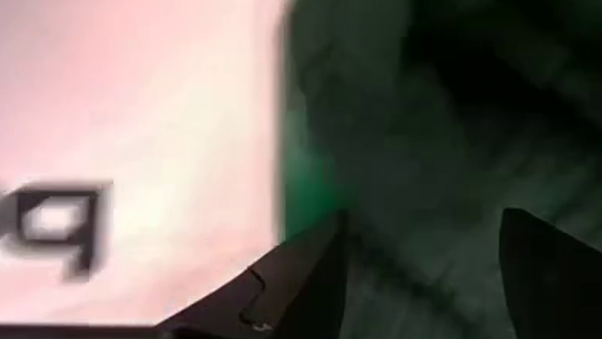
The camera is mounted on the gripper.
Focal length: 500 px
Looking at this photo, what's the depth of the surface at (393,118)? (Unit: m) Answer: ~0.143 meters.
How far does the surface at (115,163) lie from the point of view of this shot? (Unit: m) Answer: ~0.165 meters.
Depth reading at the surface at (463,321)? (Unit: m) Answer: ~0.142 meters.
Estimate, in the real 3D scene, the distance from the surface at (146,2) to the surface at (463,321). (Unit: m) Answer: ~0.147 meters.
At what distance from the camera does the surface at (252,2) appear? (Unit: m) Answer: ~0.178 meters.
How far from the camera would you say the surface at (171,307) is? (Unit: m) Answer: ~0.157 meters.
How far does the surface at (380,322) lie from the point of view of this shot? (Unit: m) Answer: ~0.145 meters.
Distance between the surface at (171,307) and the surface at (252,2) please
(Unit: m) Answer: ~0.106 meters.
